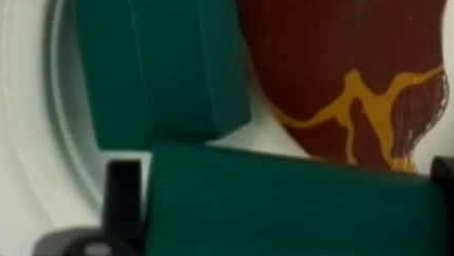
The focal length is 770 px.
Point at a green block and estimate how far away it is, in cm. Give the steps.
Position in the image: (158, 17)
Edges: (82, 70), (240, 47)
Size in pixels = √((240 - 82)² + (70 - 47)²) = 160 px
True size ≈ 3.7 cm
Distance = focal length × true size / size in pixels = 770 × 3.7 / 160 = 17.8 cm
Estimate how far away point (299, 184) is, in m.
0.158
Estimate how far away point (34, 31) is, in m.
0.189
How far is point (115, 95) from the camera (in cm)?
17.6
